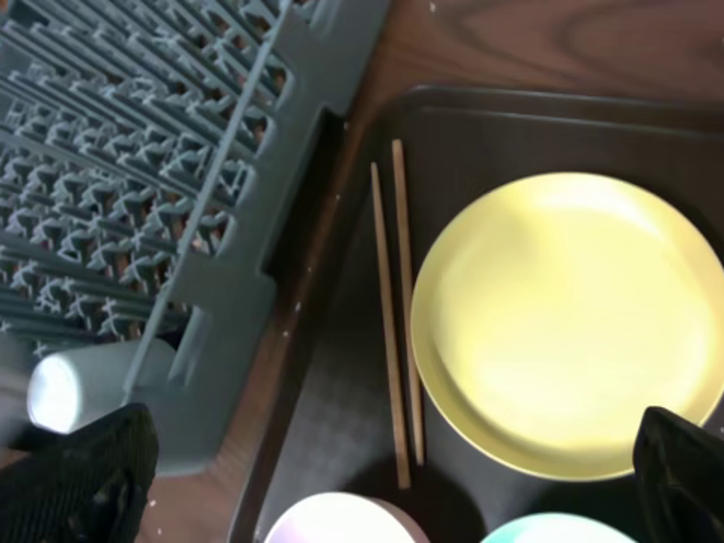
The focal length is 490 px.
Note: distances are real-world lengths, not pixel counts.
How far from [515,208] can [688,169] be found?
11.0 cm

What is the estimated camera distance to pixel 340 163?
0.416m

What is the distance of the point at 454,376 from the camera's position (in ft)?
1.073

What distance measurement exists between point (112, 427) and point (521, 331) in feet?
0.898

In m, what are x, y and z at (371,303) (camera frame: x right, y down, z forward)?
(0.008, 0.024, 0.370)

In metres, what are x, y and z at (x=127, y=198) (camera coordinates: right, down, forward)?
(-0.226, -0.071, 0.486)

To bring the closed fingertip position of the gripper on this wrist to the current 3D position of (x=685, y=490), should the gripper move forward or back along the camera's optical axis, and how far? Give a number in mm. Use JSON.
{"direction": "back", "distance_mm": 18}

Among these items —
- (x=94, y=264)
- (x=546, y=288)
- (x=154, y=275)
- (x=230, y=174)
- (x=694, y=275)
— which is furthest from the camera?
(x=94, y=264)

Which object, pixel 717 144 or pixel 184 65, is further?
pixel 184 65

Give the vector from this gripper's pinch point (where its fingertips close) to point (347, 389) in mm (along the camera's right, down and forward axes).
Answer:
(-15, 53, 267)

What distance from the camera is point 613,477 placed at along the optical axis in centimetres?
26.0

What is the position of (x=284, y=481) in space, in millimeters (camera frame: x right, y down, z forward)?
(-57, 157, 369)

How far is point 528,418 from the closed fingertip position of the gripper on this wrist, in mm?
236

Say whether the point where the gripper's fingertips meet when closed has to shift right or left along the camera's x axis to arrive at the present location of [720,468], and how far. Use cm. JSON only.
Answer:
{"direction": "right", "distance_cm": 4.7}

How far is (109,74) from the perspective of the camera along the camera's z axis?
0.563 m

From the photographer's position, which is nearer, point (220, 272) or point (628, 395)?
point (628, 395)

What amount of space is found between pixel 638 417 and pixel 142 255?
41.9 cm

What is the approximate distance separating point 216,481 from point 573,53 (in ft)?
1.409

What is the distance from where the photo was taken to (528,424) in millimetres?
300

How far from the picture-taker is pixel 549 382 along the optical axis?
30.1 cm

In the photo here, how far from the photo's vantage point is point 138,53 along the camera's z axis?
48.8cm

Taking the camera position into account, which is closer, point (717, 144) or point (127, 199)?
point (717, 144)

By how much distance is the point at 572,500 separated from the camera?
0.281 metres

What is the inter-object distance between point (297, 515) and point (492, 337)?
16.8cm

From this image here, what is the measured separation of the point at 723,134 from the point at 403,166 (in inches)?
8.50

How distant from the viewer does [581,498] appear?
27.9cm

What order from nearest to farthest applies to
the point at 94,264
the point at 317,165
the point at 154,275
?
the point at 317,165, the point at 154,275, the point at 94,264
